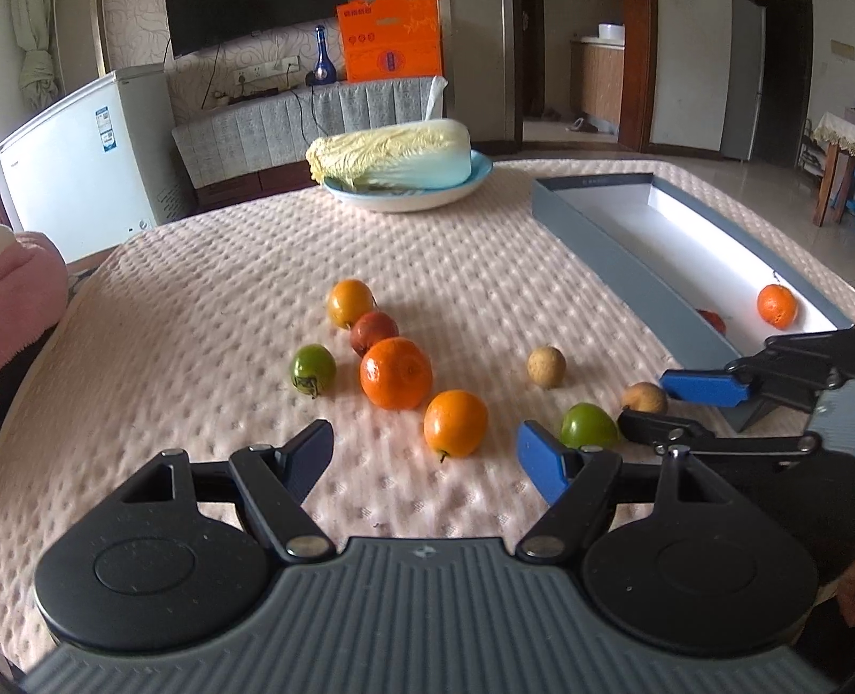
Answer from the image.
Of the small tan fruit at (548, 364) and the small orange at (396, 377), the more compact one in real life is the small tan fruit.
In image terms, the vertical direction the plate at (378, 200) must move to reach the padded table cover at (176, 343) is down.
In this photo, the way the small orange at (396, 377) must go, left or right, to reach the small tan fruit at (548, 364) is right.
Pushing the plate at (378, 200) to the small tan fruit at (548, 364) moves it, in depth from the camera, closer
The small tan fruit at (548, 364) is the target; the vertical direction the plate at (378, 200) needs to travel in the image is down.
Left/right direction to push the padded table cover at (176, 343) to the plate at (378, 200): right.
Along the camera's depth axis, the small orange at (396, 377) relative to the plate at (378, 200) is closer.
